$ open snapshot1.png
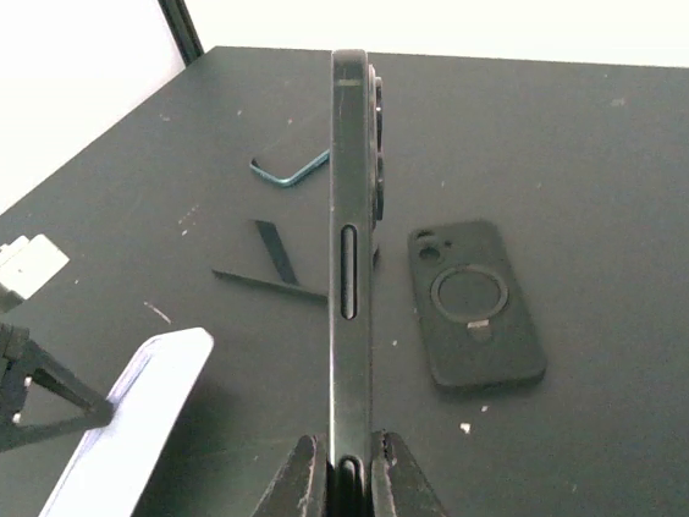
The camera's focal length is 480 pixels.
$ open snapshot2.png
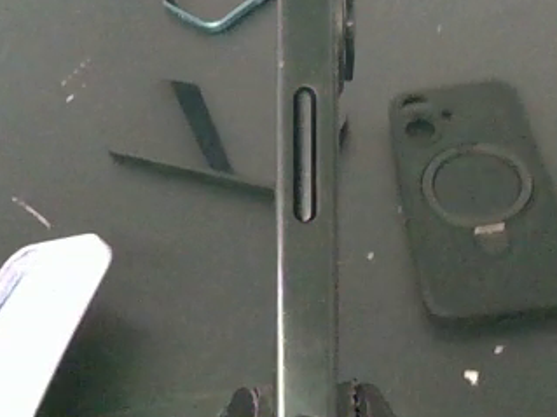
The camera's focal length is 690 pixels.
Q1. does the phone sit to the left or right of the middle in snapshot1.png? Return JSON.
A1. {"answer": "right"}

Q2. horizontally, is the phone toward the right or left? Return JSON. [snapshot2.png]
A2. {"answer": "right"}

